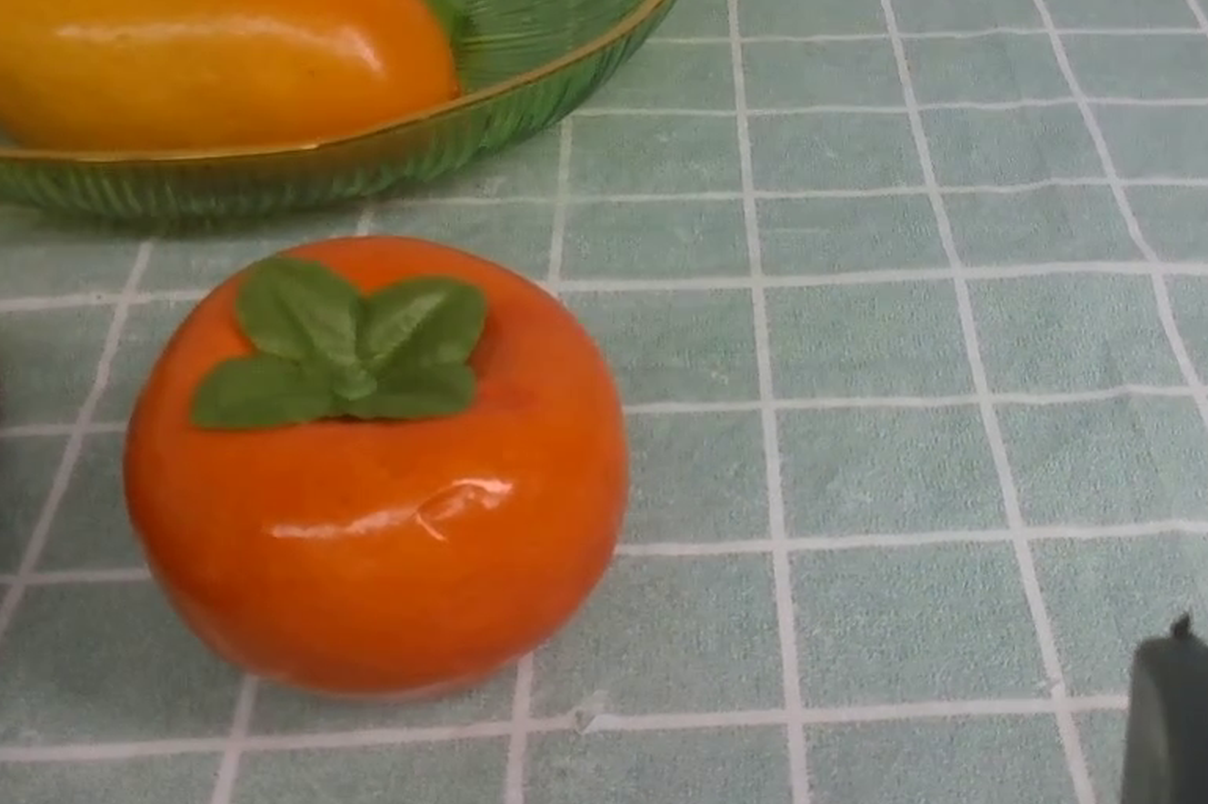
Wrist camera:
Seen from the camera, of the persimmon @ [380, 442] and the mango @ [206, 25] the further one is the mango.
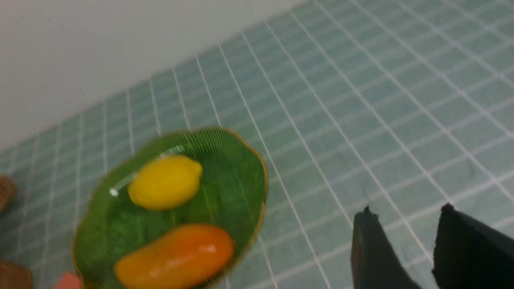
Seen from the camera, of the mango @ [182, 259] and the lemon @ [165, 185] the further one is the lemon.
